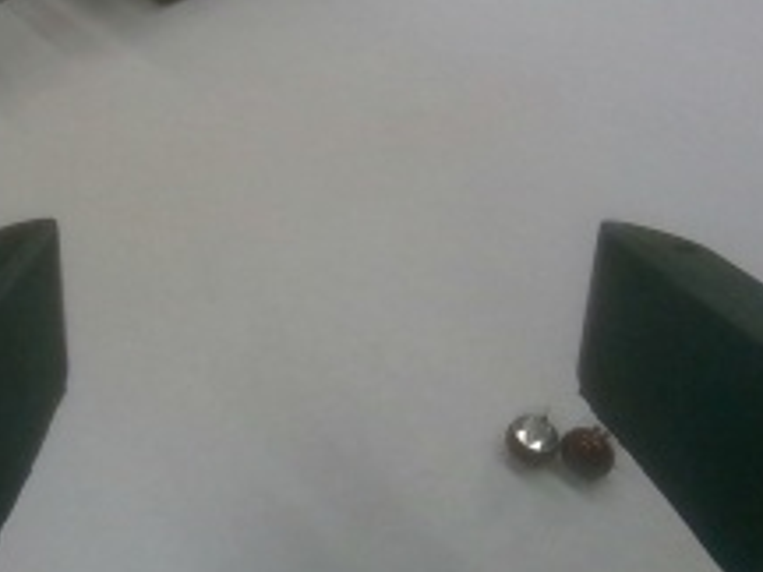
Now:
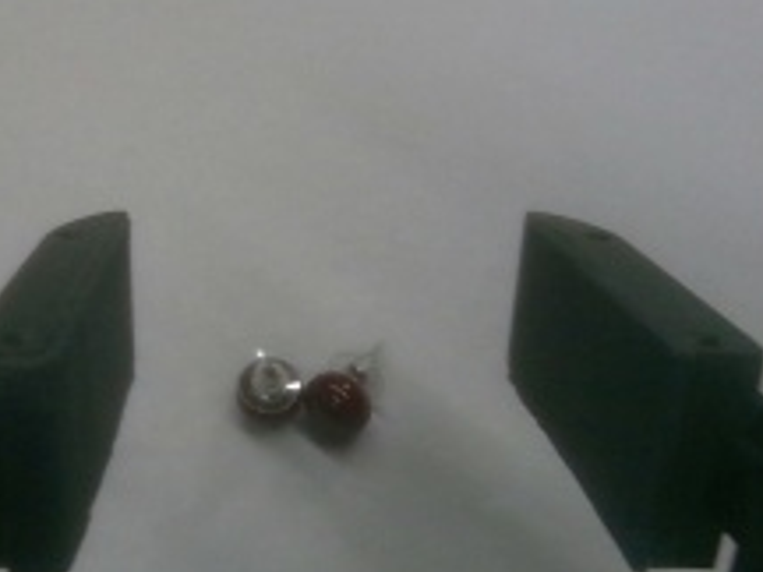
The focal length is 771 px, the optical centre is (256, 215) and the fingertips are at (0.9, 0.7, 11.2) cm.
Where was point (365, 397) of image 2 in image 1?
[611, 446]
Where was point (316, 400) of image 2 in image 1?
[570, 448]
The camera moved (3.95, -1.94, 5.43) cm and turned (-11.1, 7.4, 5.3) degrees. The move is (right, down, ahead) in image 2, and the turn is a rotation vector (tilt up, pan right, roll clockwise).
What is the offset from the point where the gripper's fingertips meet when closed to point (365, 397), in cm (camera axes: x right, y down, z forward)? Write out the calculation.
Same point in image 1: (611, 446)
Lens distortion: small
Corrected for the turn = (611, 446) rotated by (11.1, -7.4, -5.3) degrees = (498, 257)
Shift in y = 257 - 397 = -140 px
Pixels from centre = 257 - 215 = 42 px
Depth = (focal length * move down - pixels from centre * move ahead) / shift = (771 * (-1.94) - 42 * 5.43) / (-140) = (-1495.74 - 228.06) / (-140) = -1723.8 / (-140) = 12.3 cm
Right of the camera = (x - centre x) * depth / focal length = (365 - 256) * 12.3 / 771 = 1.7 cm
Down from the camera = (y - centre y) * depth / focal length = (397 - 215) * 12.3 / 771 = 2.9 cm
From the fingertips = (right, down, depth) - fingertips = (1.7, 2.9, 12.3) - (0.9, 0.7, 11.2) = (0.8, 2.2, 1.1) cm
Between the fingers? no
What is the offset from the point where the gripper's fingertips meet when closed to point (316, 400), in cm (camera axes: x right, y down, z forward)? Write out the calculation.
Same point in image 1: (570, 448)
Lens distortion: small
Corrected for the turn = (570, 448) rotated by (11.1, -7.4, -5.3) degrees = (462, 263)
Shift in x = 462 - 316 = 146 px
Pixels from centre = 462 - 256 = 206 px
Depth = (focal length * move right - pixels from centre * move ahead) / shift = (771 * 3.95 - 206 * 5.43) / 146 = (3045.45 - 1118.58) / 146 = 1926.87 / 146 = 13.2 cm
Right of the camera = (x - centre x) * depth / focal length = (316 - 256) * 13.2 / 771 = 1.0 cm
Down from the camera = (y - centre y) * depth / focal length = (400 - 215) * 13.2 / 771 = 3.2 cm
From the fingertips = (right, down, depth) - fingertips = (1.0, 3.2, 13.2) - (0.9, 0.7, 11.2) = (0.1, 2.5, 2.0) cm
Between the fingers? no
